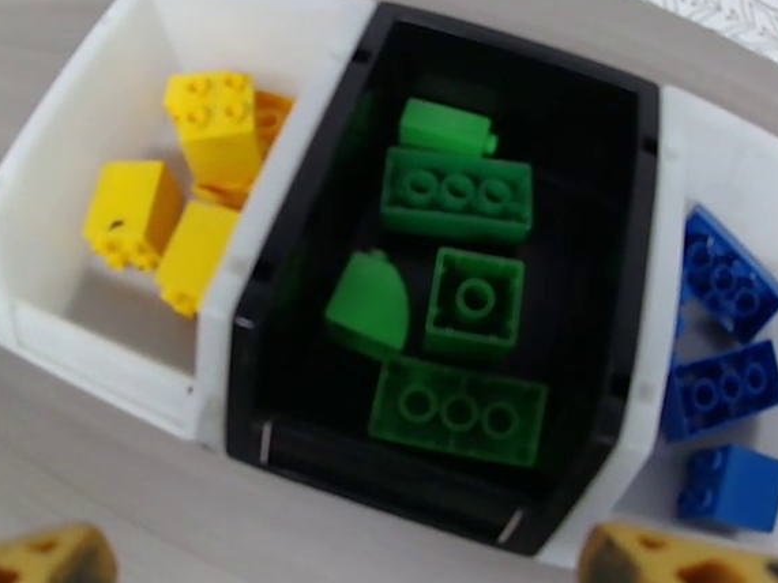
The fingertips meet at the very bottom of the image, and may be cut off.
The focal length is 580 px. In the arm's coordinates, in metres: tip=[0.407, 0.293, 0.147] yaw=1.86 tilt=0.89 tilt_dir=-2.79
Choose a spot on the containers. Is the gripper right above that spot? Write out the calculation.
Containers: at (282, 273)
Where the gripper would land: (385, 537)
Offset right in the image ≈ -0.028 m
Offset up in the image ≈ 0.079 m
Image right, in the arm's axes = (cos(yaw), sin(yaw)) = (cos(1.86), sin(1.86)) = (-0.285, 0.958)
Image up, in the arm's axes = (-sin(yaw), cos(yaw)) = (-0.958, -0.285)
Move = offset right × image right + offset up × image up = -0.028 × (-0.285, 0.958) + 0.079 × (-0.958, -0.285) = (-0.068, -0.049) m
New position = tip + move = (0.407, 0.293) + (-0.068, -0.049) = (0.339, 0.244) m
Distance to move = √((-0.068)² + (-0.049)²) = 0.084 m
Lined up (within 0.02 m)? 0.084 ≥ 0.02, so no
